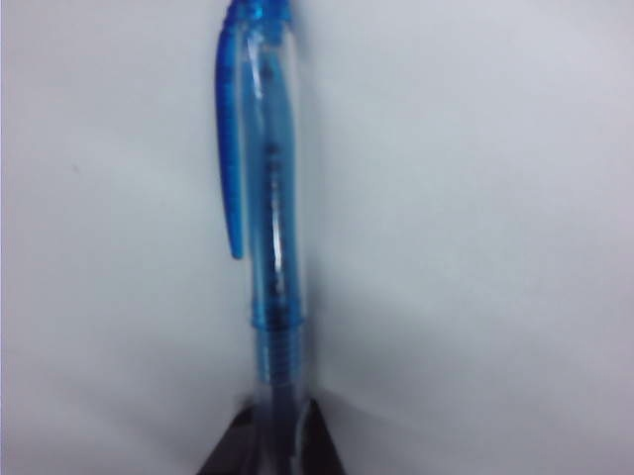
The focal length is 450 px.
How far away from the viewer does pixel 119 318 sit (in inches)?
3.96

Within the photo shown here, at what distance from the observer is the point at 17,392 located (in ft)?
0.348

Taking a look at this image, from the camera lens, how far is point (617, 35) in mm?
83

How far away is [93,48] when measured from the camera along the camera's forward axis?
9.0 cm

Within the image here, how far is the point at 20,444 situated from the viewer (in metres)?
0.109

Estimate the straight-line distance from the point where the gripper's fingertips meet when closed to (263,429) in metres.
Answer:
0.006

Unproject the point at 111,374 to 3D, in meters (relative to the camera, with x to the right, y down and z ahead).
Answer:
(-0.048, 0.032, 0.103)

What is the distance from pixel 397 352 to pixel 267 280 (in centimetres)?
3.3

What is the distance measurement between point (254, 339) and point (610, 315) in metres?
0.073

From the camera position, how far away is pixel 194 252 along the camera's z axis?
0.096m

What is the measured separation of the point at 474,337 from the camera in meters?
0.096

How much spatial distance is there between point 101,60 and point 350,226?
6.0 cm

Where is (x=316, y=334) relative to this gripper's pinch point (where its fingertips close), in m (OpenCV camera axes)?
(0.008, -0.016, 0.002)

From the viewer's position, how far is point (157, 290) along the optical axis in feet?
0.323

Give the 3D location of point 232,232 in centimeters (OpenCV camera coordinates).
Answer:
(-1.8, -0.1, 8.7)

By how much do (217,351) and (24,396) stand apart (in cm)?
4.9

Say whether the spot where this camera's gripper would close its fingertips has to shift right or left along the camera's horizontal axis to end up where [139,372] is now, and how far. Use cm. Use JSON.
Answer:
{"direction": "left", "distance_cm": 3.3}

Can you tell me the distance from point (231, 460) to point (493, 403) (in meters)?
0.057

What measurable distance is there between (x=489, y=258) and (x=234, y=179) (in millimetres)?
53

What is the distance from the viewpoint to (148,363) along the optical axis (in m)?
0.102

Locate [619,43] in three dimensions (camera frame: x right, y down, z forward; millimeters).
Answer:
(55, -36, 83)
